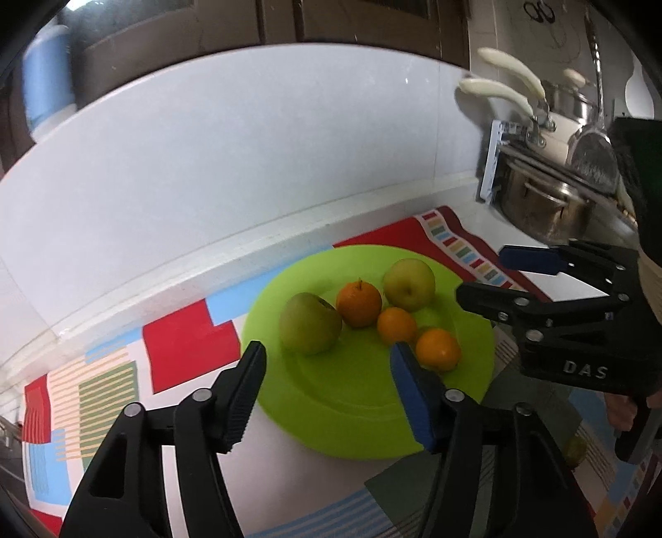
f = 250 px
Prompt: Which is farther from the spot the photo was taken from, the lime green plate at 336,400 or the small fruit at 359,299? Reply in plain English.
Response: I'd go with the small fruit.

Prompt: What's the spatial distance between the small fruit at 359,299 and the lime green plate at 336,400? Reply in plain English.
Response: About 8.4 cm apart.

Prompt: I'd like to know the width of the green apple at 309,324. Reply in plain English.
Response: My estimate is 4.7 cm.

Prompt: Please report the distance between the lens and the green apple at 309,324. Reply in plain English.
Response: Roughly 18.6 cm from the viewpoint.

